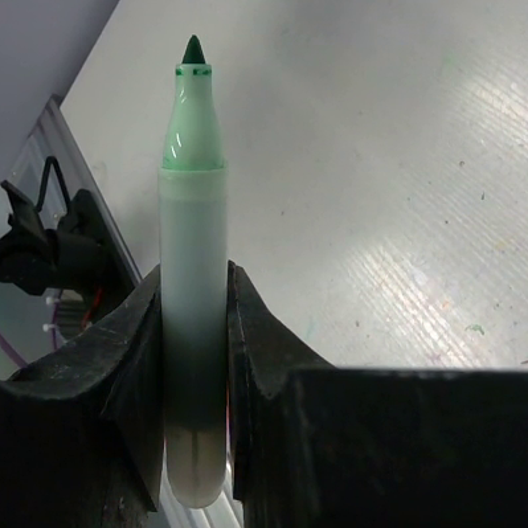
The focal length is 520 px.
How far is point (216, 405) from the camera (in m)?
0.112
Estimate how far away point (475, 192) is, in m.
0.322
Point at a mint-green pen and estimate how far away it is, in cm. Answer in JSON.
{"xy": [191, 177], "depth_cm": 10.1}
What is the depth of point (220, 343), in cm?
11.1
